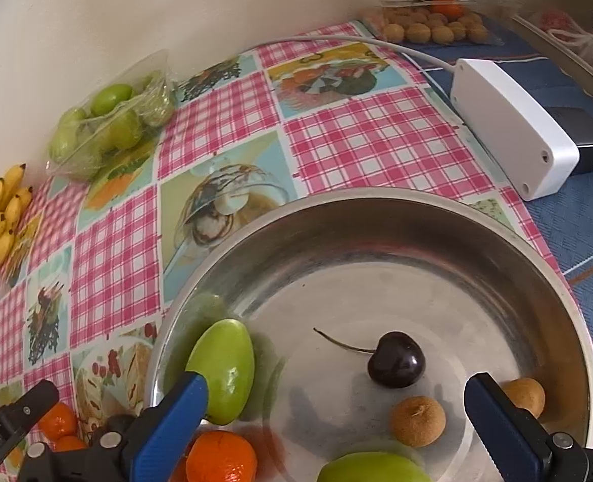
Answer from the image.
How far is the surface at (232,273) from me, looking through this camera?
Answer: I'd say 17.3 cm.
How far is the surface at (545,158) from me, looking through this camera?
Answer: I'd say 13.9 cm.
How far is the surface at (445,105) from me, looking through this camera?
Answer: I'd say 22.5 cm.
